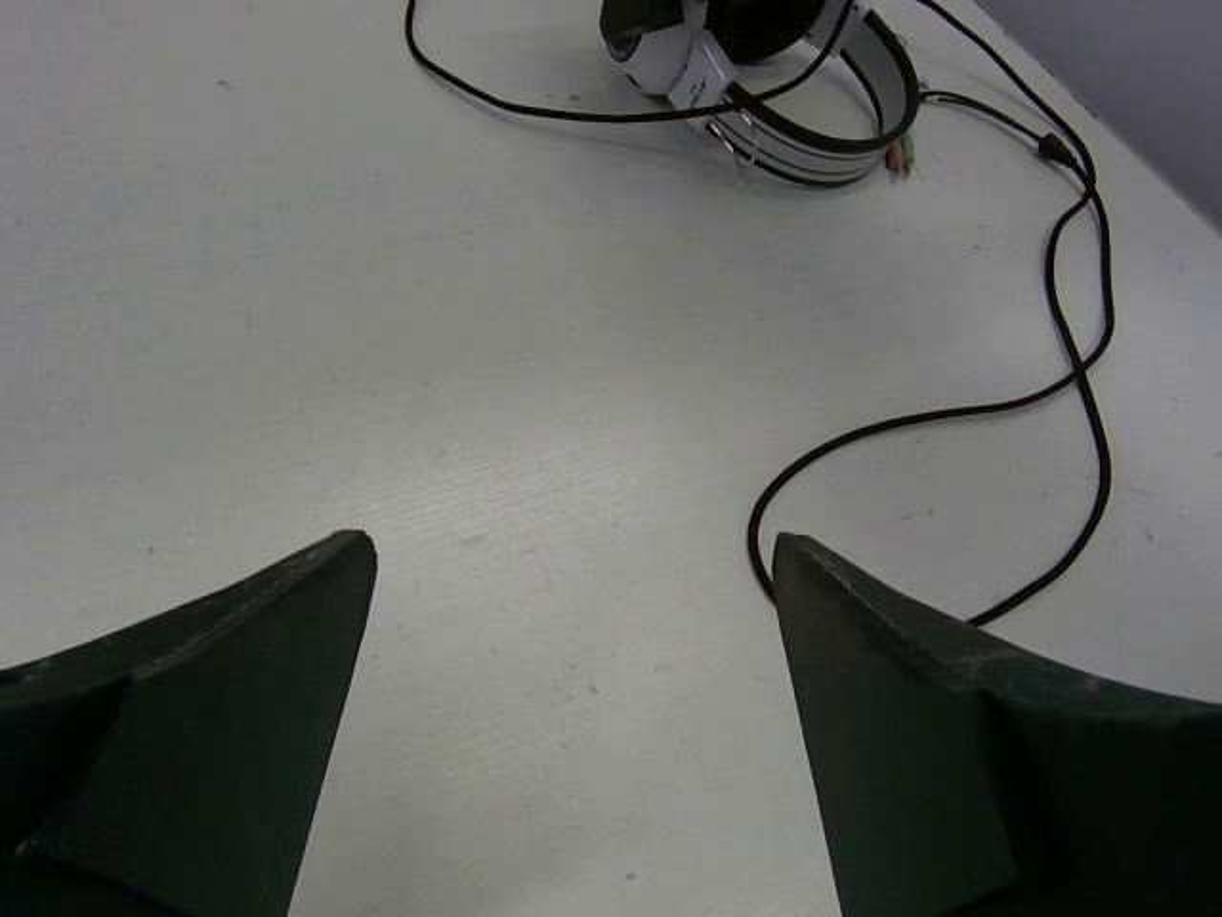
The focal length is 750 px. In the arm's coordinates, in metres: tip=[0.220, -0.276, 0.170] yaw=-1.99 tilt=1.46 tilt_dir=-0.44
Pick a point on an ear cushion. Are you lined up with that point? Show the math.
Ear cushion: at (753, 29)
Where the gripper would land, going straight down: (505, 734)
Error right in the image ≈ 0.120 m
Error up in the image ≈ 0.420 m
Image right, in the arm's axes = (cos(yaw), sin(yaw)) = (cos(-1.99), sin(-1.99)) = (-0.407, -0.913)
Image up, in the arm's axes = (-sin(yaw), cos(yaw)) = (0.913, -0.407)
Move = error right × image right + error up × image up = 0.120 × (-0.407, -0.913) + 0.420 × (0.913, -0.407) = (0.335, -0.280) m
Goal = tip + move = (0.220, -0.276) + (0.335, -0.280) = (0.555, -0.556) m
Distance to move = √(0.335² + (-0.280)²) = 0.437 m
Lined up (within 0.02 m)? 0.437 ≥ 0.02, so no
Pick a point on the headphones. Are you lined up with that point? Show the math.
Headphones: at (680, 48)
Where the gripper would land, going straight down: (505, 734)
Error right in the image ≈ 0.067 m
Error up in the image ≈ 0.361 m
Image right, in the arm's axes = (cos(yaw), sin(yaw)) = (cos(-1.99), sin(-1.99)) = (-0.407, -0.913)
Image up, in the arm's axes = (-sin(yaw), cos(yaw)) = (0.913, -0.407)
Move = error right × image right + error up × image up = 0.067 × (-0.407, -0.913) + 0.361 × (0.913, -0.407) = (0.302, -0.208) m
Goal = tip + move = (0.220, -0.276) + (0.302, -0.208) = (0.522, -0.484) m
Distance to move = √(0.302² + (-0.208)²) = 0.367 m
Lined up (within 0.02 m)? 0.367 ≥ 0.02, so no
